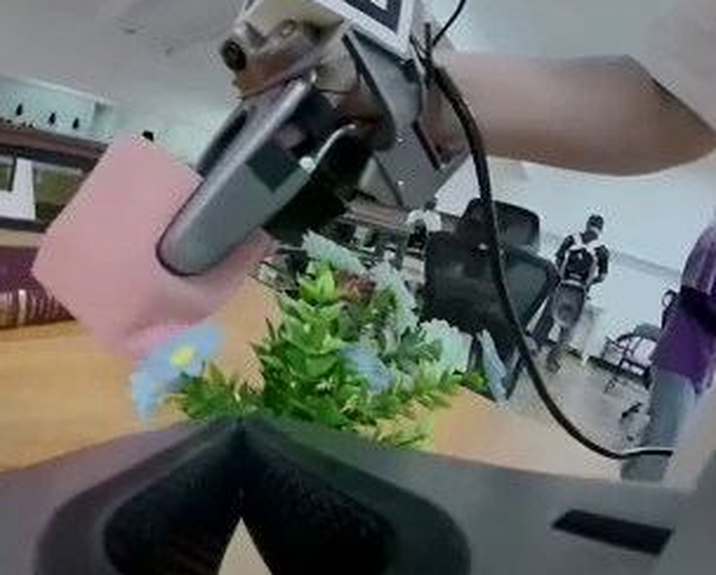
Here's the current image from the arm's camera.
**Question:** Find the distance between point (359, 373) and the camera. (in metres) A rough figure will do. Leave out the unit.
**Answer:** 0.17

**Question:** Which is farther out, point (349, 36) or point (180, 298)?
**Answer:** point (180, 298)

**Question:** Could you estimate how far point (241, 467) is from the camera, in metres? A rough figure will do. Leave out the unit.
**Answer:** 0.10

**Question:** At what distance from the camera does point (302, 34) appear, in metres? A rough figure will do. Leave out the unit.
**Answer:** 0.13

